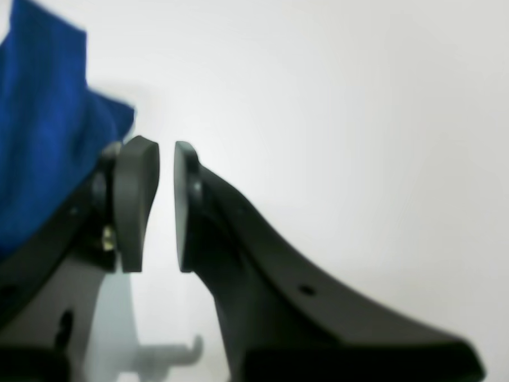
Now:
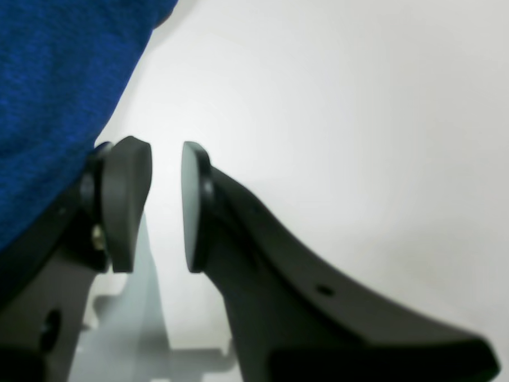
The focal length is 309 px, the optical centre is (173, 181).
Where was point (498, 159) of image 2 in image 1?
[453, 286]
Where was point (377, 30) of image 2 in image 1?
[350, 159]
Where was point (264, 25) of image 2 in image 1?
[247, 148]
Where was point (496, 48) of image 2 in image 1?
[457, 181]
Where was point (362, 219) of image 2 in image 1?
hidden
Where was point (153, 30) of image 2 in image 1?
hidden
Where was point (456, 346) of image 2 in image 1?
on the gripper
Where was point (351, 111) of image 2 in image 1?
[319, 233]
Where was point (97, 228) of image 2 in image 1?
on the gripper
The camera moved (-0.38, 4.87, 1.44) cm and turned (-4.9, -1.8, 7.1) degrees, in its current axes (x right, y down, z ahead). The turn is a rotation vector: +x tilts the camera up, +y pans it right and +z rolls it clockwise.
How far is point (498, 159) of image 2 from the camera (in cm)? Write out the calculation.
In image 1: (453, 286)
Lens distortion: too large to triangulate
Estimated depth ≈ 21.6 cm
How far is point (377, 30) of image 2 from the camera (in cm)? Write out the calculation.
In image 1: (350, 159)
Lens distortion: small
With the camera's turn undone = (350, 159) rotated by (4.9, 1.8, -7.1) degrees = (360, 108)
Parallax in y = 108 − 30 = 78 px
Pixels from centre = 108 − 181 = -73 px
Depth = (focal length × move down − pixels from centre × move ahead) / parallax = (309 × 4.87 − (-73) × 1.44) / 78 = (1504.83 − (-105.12)) / 78 = 1609.95 / 78 = 20.6 cm
